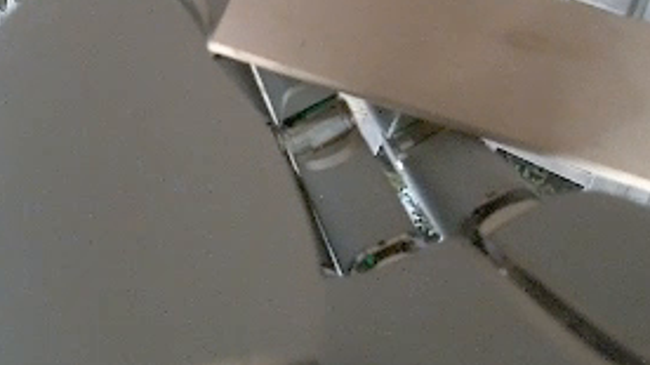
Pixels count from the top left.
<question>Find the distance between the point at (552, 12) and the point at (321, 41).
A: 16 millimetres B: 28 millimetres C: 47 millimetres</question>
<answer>C</answer>
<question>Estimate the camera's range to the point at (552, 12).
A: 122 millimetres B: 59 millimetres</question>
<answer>A</answer>
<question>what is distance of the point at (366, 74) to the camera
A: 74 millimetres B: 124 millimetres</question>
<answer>B</answer>
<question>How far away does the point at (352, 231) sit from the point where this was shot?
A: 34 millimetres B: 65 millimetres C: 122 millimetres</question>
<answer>C</answer>
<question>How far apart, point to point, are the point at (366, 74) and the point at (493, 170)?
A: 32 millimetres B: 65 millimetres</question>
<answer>A</answer>
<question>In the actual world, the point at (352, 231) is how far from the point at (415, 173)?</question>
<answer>19 millimetres</answer>
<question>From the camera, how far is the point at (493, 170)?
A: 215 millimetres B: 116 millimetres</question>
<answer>B</answer>
